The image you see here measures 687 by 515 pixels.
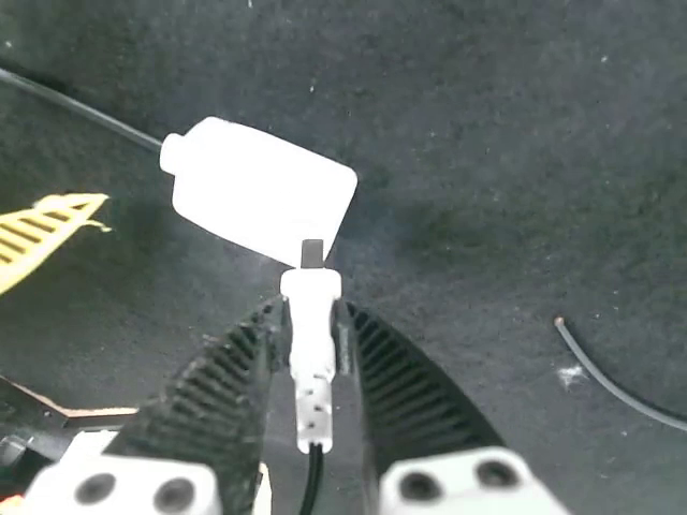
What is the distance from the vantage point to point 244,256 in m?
0.174

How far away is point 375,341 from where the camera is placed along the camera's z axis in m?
0.110

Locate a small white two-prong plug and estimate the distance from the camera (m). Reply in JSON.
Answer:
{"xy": [311, 321], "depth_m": 0.119}

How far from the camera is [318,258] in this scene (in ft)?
0.414

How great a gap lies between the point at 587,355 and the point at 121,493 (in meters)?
0.165

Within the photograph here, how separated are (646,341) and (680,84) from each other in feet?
0.302

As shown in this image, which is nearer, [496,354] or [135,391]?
[496,354]

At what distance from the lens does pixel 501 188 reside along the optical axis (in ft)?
0.480

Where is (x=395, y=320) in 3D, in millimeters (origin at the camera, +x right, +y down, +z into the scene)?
(22, 26, 182)

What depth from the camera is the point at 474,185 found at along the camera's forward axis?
0.147 metres

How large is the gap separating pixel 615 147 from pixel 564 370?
0.090 metres

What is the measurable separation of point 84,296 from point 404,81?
15.0 centimetres

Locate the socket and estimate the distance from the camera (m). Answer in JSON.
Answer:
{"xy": [262, 192], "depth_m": 0.140}

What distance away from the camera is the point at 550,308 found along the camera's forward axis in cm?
17.0

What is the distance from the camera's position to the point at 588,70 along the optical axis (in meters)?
0.125

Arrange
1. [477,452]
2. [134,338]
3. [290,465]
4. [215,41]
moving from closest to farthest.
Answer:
[477,452]
[215,41]
[134,338]
[290,465]

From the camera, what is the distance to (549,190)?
14.5 centimetres

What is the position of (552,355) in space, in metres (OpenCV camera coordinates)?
(0.080, 0.039, 0.182)

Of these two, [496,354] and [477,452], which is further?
[496,354]
